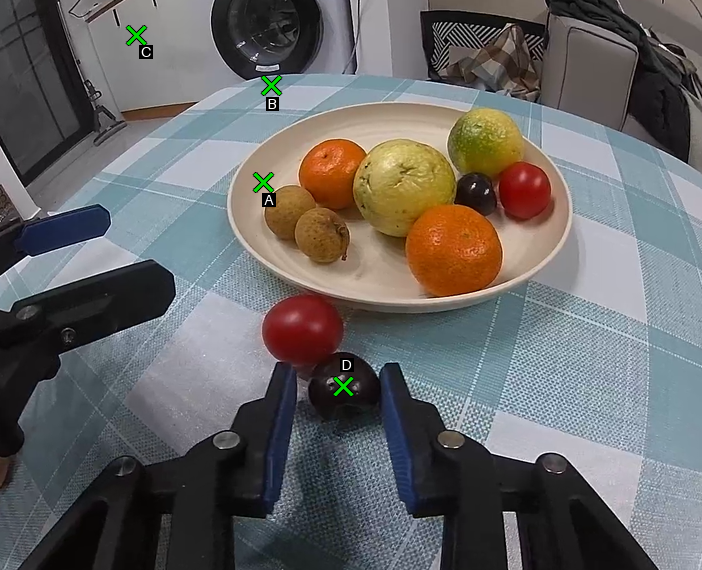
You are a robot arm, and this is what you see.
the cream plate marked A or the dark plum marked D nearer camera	dark plum
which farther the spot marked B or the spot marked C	spot marked C
